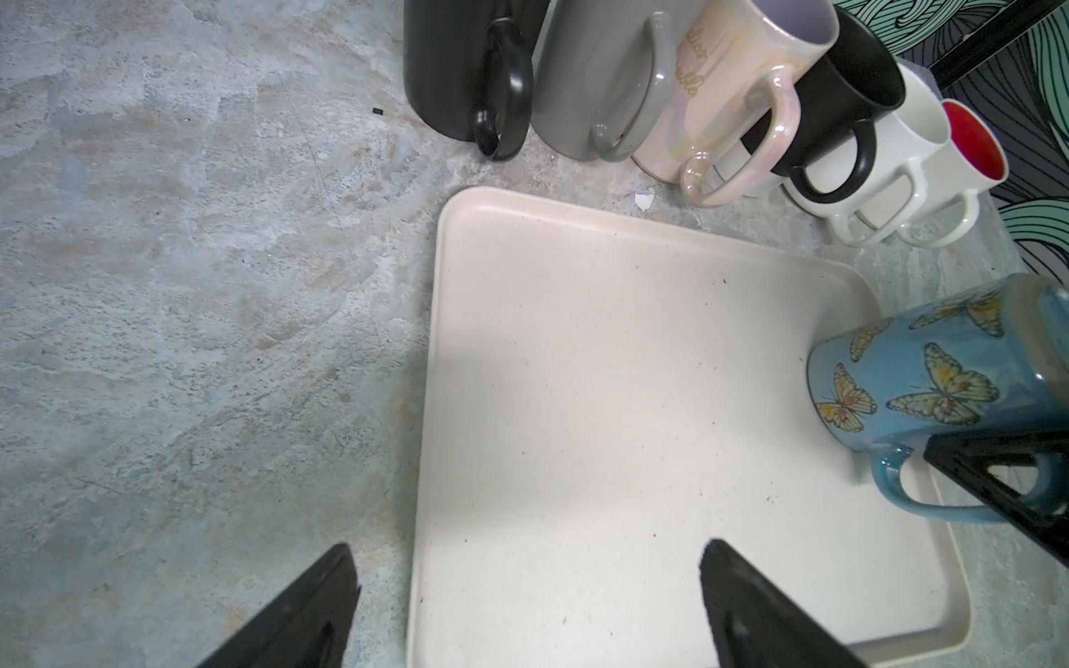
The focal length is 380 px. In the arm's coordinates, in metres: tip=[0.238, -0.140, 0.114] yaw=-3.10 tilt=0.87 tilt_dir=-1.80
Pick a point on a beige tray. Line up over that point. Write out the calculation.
Beige tray: pixel (578, 347)
Spot straight below the gripper: (465, 521)
Error right in the picture ≈ 0.066 m
Error up in the picture ≈ 0.094 m
Picture right, in the arm's axes = (cos(yaw), sin(yaw)) = (cos(-3.10), sin(-3.10)) = (-0.999, -0.042)
Picture up, in the arm's axes = (-sin(yaw), cos(yaw)) = (0.042, -0.999)
Move = error right × picture right + error up × picture up = 0.066 × (-0.999, -0.042) + 0.094 × (0.042, -0.999) = (-0.062, -0.097) m
Goal = tip + move = (0.238, -0.140) + (-0.062, -0.097) = (0.176, -0.237) m
Distance to move = √((-0.062)² + (-0.097)²) = 0.115 m
Lined up to begin with (within 0.02 m)? 0.115 ≥ 0.02, so no
